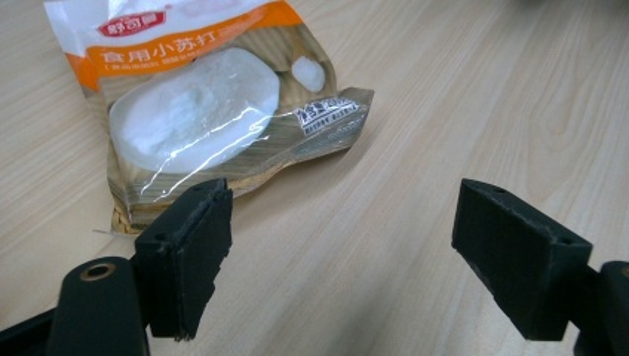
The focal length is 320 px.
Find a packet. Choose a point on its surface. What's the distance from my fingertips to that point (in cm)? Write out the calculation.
Where the fingertips would meet: pixel (342, 199), depth ≈ 11.4 cm
Packet: pixel (206, 77), depth ≈ 17.9 cm
Ahead = object depth - fingertip depth = 17.9 - 11.4 = 6.5 cm
Right of the fingertips ≈ -7.0 cm
Down from the fingertips ≈ -6.3 cm
Distance = √(ahead² + right² + down²) = √(6.5² + (-7.0)² + (-6.3)²) = 11.4 cm
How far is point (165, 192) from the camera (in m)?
0.146
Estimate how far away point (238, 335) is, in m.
0.128
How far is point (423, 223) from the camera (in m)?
0.153
